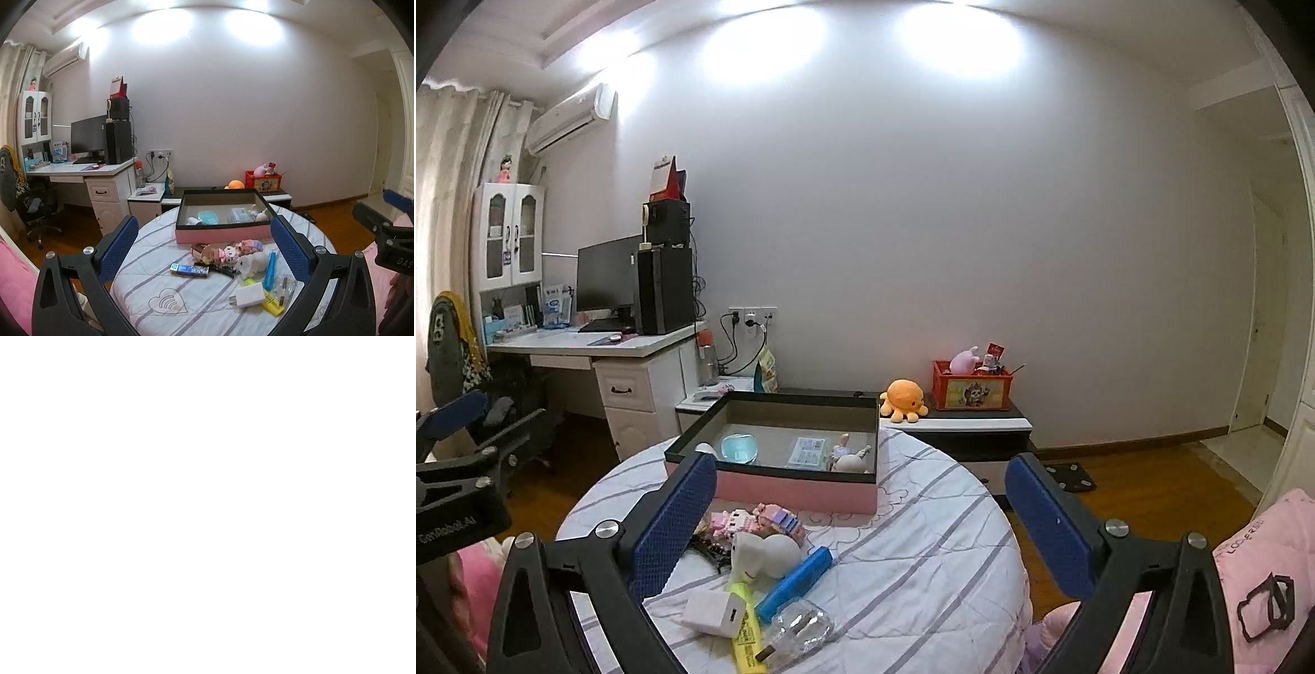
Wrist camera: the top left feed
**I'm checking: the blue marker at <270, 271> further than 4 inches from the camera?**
yes

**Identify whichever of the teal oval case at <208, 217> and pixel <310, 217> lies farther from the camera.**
Pixel <310, 217> is more distant.

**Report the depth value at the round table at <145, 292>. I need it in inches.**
The depth is 8.7 inches.

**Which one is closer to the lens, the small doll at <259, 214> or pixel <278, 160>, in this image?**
The closer one is the small doll at <259, 214>.

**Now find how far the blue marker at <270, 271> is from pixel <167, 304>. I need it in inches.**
It's about 8.1 inches.

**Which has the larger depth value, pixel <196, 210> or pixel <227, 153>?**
Pixel <227, 153> is further.

